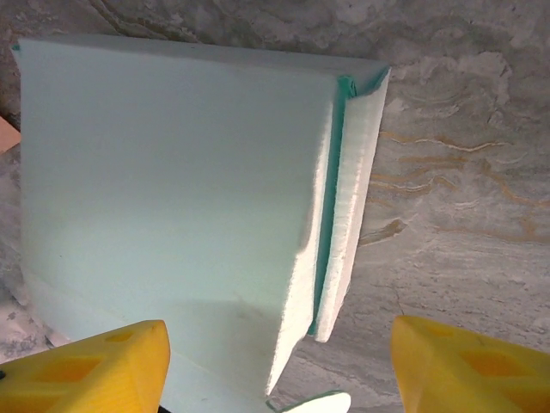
Q1. Say the depth of point (185, 191). Report lengths in centimetres. Just the number.
A1. 11.1

Q2. Less than 20 centimeters between the lens and point (225, 354)?
A2. Yes

Q3. point (207, 22) vs point (314, 294), which is further away
A3. point (207, 22)

